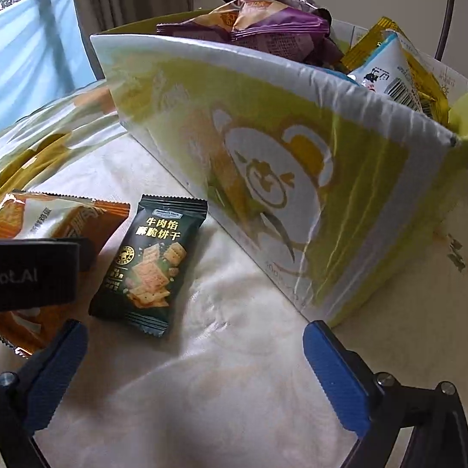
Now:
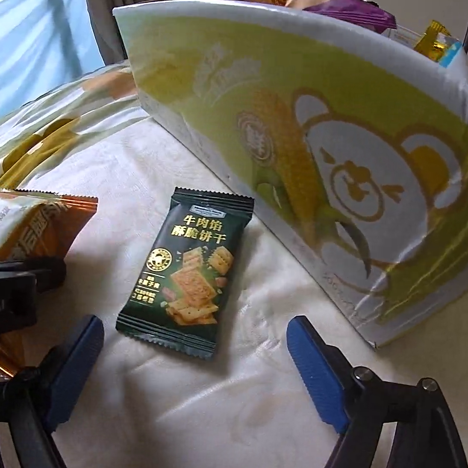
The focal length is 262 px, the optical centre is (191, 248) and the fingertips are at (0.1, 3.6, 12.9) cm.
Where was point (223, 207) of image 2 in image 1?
[181, 210]
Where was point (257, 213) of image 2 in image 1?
[211, 214]
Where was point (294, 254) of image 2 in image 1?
[243, 248]
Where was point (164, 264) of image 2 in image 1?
[128, 259]
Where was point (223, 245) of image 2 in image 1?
[177, 242]
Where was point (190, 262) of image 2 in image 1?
[149, 256]
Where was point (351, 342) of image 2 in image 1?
[297, 325]
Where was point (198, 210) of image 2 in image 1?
[159, 213]
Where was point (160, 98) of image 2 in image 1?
[133, 117]
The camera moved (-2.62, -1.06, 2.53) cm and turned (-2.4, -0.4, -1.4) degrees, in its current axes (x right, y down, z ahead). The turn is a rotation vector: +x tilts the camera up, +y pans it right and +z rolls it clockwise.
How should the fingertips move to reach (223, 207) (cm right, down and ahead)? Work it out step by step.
In image 1: (181, 210)
Lens distortion: small
With the camera's turn undone = (181, 210) rotated by (2.4, 0.4, 1.4) degrees = (184, 199)
Shift in x = 184 - 223 = -39 px
Pixels from centre = 184 - 191 = -7 px
Depth = (focal length · move right - pixels from centre · move ahead) / shift = (262 · (-2.62) - (-7) · 2.53) / (-39) = (-686.44 - (-17.71)) / (-39) = -668.73 / (-39) = 17.1 cm
Right of the camera = (x - centre x) · depth / focal length = (223 - 191) · 17.1 / 262 = 2.1 cm
Down from the camera = (y - centre y) · depth / focal length = (207 - 248) · 17.1 / 262 = -2.7 cm
Offset = (right, down, depth) - fingertips = (2.1, -2.7, 17.1) - (0.1, 3.6, 12.9) = (2.0, -6.3, 4.2) cm
Between the fingers? no
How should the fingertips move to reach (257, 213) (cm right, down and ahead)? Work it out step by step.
In image 1: (211, 214)
Lens distortion: small
With the camera's turn undone = (211, 214) rotated by (2.4, 0.4, 1.4) degrees = (214, 203)
Shift in x = 214 - 257 = -43 px
Pixels from centre = 214 - 191 = 23 px
Depth = (focal length · move right - pixels from centre · move ahead) / shift = (262 · (-2.62) - 23 · 2.53) / (-43) = (-686.44 - 58.19) / (-43) = -744.63 / (-43) = 17.3 cm
Right of the camera = (x - centre x) · depth / focal length = (257 - 191) · 17.3 / 262 = 4.4 cm
Down from the camera = (y - centre y) · depth / focal length = (213 - 248) · 17.3 / 262 = -2.3 cm
Offset = (right, down, depth) - fingertips = (4.4, -2.3, 17.3) - (0.1, 3.6, 12.9) = (4.3, -5.9, 4.4) cm
Between the fingers? no
